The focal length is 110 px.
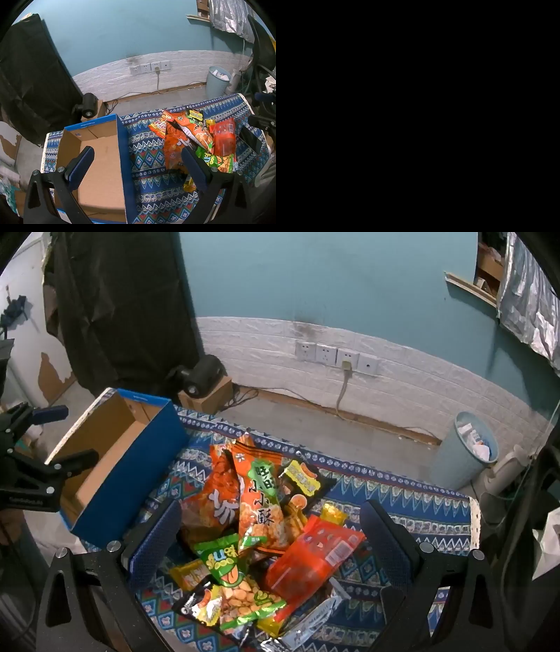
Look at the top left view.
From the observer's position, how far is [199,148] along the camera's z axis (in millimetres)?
266

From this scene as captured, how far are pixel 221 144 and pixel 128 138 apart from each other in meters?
0.323

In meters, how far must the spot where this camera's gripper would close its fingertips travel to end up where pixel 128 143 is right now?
0.249

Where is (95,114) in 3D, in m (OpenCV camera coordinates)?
(-0.351, -0.012, 0.855)

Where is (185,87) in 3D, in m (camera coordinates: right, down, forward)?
(0.497, -0.289, 0.990)

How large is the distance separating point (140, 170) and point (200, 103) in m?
0.350

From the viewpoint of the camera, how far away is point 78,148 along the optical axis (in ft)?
1.248

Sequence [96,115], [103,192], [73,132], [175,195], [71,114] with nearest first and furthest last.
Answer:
[175,195]
[103,192]
[73,132]
[71,114]
[96,115]

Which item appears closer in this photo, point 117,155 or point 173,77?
point 117,155

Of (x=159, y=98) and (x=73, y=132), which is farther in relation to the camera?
(x=159, y=98)

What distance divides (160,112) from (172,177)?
0.240m

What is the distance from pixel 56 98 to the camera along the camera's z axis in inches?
22.36

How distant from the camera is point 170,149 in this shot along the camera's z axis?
0.910 feet

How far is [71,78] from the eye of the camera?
0.759 meters

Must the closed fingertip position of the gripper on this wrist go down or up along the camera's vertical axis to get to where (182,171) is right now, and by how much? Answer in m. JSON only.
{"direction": "down", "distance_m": 0.114}

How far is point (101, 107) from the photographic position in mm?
933

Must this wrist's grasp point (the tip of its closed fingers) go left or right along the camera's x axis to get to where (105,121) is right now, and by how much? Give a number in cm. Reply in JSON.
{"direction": "left", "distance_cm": 10.3}

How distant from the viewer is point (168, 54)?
714mm

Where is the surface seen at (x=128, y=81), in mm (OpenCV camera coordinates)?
(-79, -306, 885)

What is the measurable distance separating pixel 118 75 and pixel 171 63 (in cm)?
46.0

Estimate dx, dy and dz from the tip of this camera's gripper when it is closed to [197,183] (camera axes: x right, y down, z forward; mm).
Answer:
(48, 19, -69)

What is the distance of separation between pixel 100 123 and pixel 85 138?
0.131 meters

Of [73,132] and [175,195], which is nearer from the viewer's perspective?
[175,195]

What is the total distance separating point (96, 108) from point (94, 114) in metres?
0.071

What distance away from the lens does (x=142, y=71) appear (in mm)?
827

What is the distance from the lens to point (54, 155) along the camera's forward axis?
15.11 inches

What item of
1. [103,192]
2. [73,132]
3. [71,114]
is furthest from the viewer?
[71,114]
